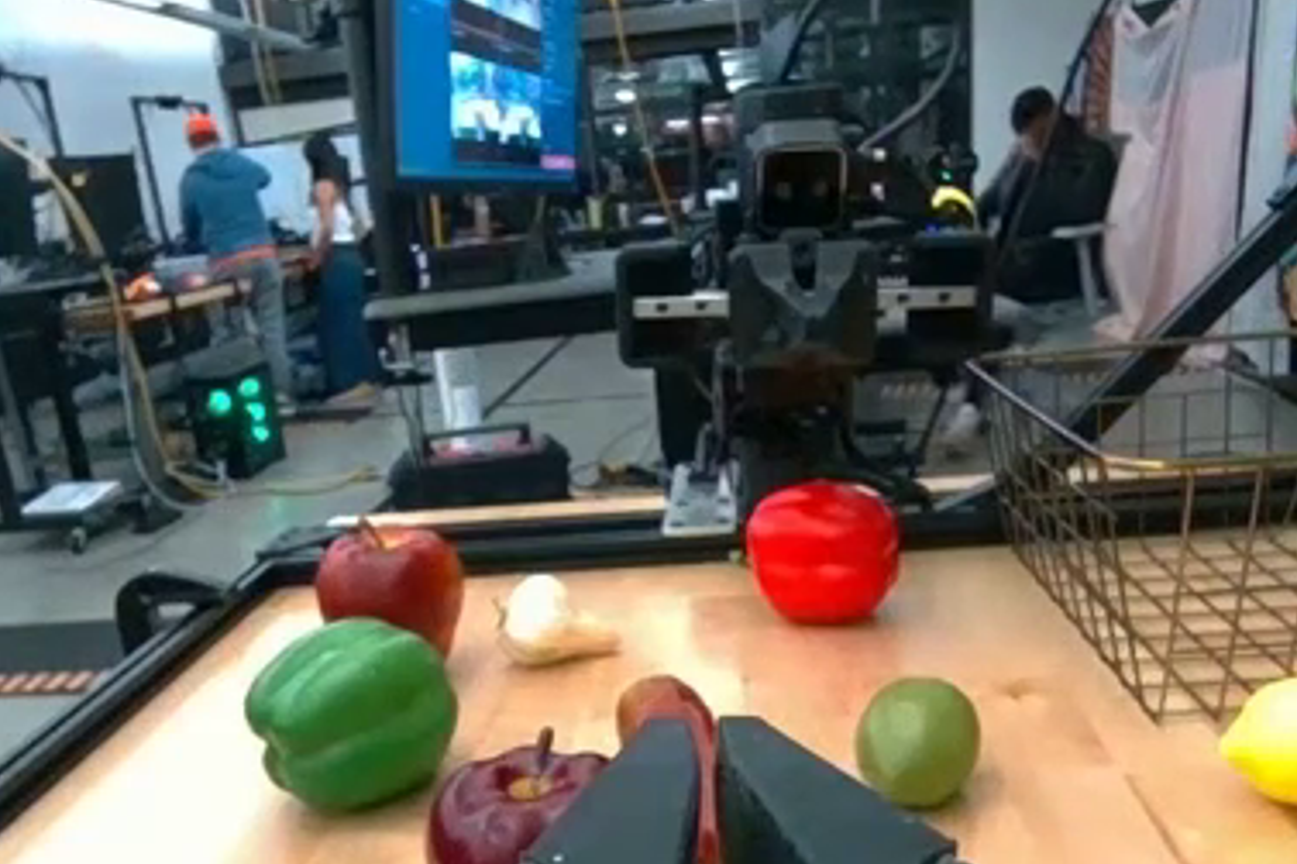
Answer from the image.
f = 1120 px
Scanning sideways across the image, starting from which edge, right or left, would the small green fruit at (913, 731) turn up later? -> left
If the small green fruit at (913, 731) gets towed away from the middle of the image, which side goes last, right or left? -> left
